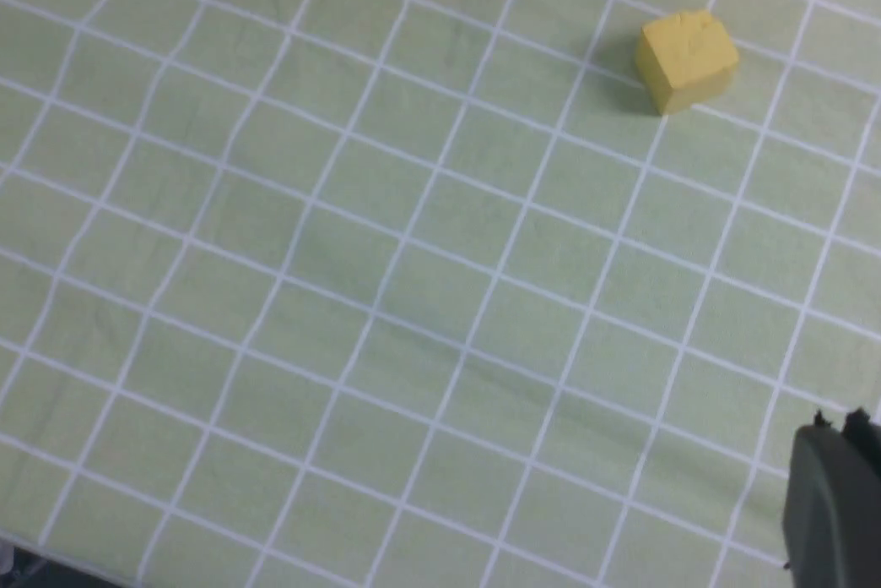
1. How much jaw opening does the yellow cube require? Answer in a sentence.
The yellow cube has a width of 4.6 cm.
2. What's the distance to the yellow cube from the camera position? Answer in a sentence.
Relative to the camera, the yellow cube sits at a depth of 35.8 cm.
